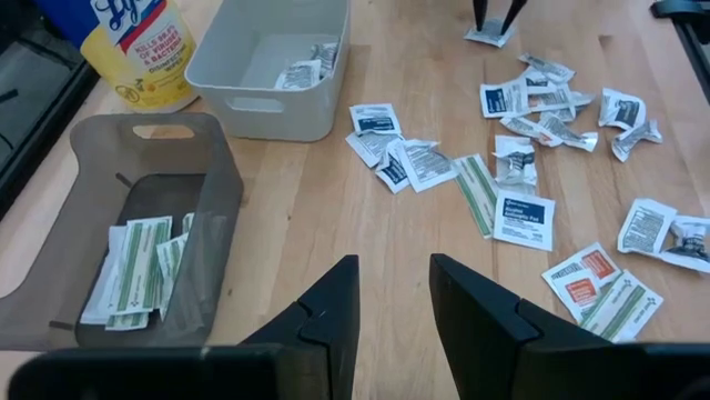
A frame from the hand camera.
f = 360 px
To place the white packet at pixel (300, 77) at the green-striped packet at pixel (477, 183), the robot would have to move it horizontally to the right in the image.
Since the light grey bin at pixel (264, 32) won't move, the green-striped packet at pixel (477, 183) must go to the left in the image to meet it.
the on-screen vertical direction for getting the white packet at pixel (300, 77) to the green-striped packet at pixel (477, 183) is down
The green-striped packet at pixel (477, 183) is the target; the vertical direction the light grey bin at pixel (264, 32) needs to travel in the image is down.
